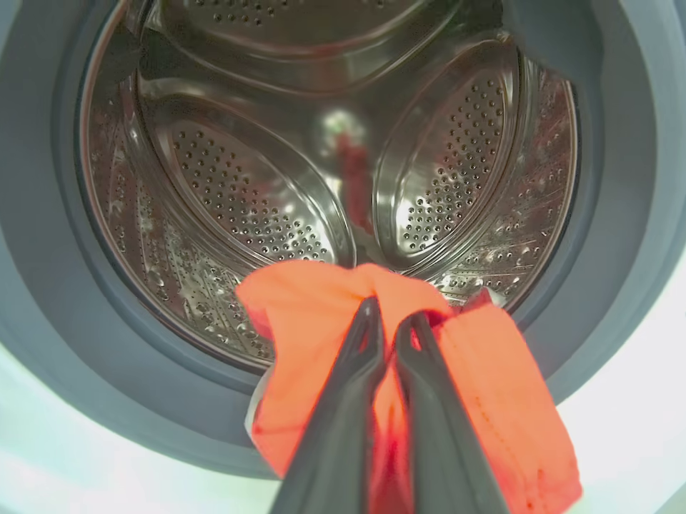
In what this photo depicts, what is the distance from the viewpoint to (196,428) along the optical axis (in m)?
0.21

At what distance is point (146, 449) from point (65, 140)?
171 millimetres

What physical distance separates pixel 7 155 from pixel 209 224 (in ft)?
1.13

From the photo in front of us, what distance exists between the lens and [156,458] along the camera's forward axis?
0.22m

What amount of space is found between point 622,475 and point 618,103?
0.26 metres

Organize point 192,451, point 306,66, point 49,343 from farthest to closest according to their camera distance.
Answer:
point 306,66 > point 192,451 > point 49,343

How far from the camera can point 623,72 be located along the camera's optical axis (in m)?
0.12

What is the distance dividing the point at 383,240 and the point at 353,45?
261mm

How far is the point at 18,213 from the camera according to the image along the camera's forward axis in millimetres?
151

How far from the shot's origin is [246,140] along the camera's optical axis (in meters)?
0.45

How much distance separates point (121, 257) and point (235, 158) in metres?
0.26

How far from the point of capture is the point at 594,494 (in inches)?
9.48

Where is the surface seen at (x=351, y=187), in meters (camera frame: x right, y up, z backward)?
(0.014, 0.101, -0.505)

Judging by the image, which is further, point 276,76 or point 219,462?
point 276,76

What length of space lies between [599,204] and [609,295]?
0.05 metres

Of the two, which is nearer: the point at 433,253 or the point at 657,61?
the point at 657,61

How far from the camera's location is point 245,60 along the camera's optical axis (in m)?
0.39

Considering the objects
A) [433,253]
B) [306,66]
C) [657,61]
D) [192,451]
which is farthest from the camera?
[433,253]

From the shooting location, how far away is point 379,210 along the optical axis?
0.51 metres

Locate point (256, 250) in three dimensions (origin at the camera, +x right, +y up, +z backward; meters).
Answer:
(-0.122, 0.009, -0.520)

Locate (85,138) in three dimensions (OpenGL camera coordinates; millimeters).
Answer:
(-133, 62, -192)

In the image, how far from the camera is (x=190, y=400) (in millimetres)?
226

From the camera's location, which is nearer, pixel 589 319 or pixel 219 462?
pixel 589 319
